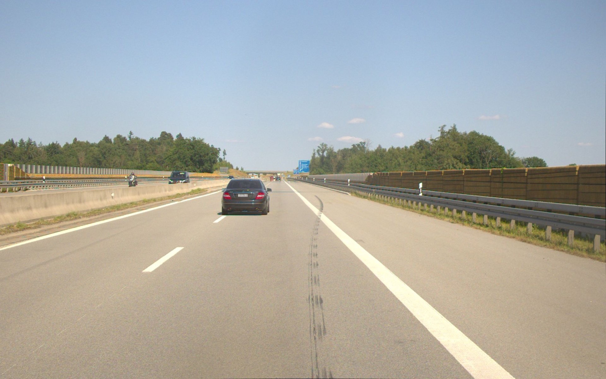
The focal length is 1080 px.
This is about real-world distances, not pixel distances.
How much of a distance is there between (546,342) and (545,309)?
255cm

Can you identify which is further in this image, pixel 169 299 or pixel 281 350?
pixel 169 299

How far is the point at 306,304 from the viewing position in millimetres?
12741

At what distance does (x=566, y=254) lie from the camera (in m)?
21.3

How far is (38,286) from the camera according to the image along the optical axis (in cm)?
1465

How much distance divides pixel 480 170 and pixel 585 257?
24.9m

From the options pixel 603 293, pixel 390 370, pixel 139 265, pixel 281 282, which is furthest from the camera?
pixel 139 265

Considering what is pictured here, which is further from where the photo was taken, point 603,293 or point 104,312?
point 603,293

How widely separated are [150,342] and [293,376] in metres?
2.04

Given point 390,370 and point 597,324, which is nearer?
point 390,370

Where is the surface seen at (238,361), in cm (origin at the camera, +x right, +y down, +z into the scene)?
(-51, 143, 883)

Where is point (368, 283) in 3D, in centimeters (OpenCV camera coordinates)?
(95, 138, 1535)

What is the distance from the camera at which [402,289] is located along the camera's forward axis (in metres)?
14.6

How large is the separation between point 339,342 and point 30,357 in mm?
2772

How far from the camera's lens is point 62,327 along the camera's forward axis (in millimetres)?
10713

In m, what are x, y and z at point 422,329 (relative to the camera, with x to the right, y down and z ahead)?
(1.21, 1.43, 10.77)

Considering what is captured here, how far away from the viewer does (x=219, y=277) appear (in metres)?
16.1

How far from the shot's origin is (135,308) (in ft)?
39.9

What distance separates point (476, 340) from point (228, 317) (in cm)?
283

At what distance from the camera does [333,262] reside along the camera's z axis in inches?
744

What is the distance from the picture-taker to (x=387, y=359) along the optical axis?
903cm

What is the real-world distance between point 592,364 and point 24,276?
967 centimetres

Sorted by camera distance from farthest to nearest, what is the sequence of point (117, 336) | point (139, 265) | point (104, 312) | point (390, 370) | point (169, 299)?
point (139, 265) > point (169, 299) > point (104, 312) > point (117, 336) > point (390, 370)
